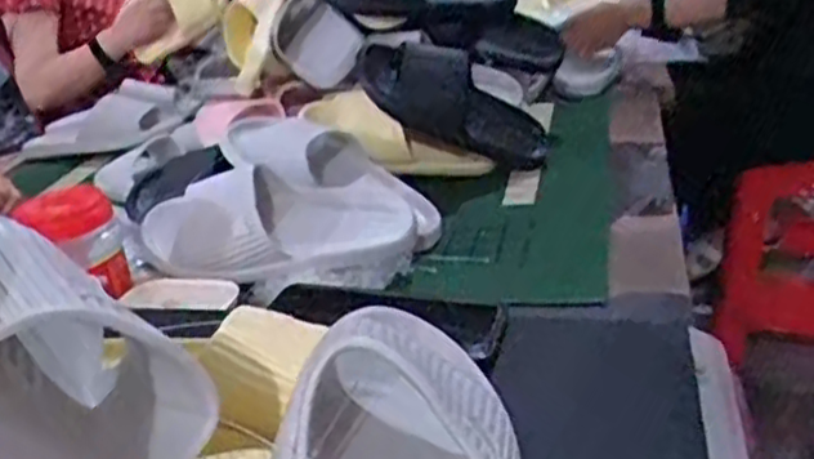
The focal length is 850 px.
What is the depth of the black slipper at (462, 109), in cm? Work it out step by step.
Edge pixels: (358, 60), (545, 133)
Actual span across the view ≈ 27.1 cm
Span in pixels = √((545 − 358)² + (133 − 60)²) = 201 px
Depth = focal length × actual span / span in pixels = 850 × 27.1 / 201 = 114.6 cm
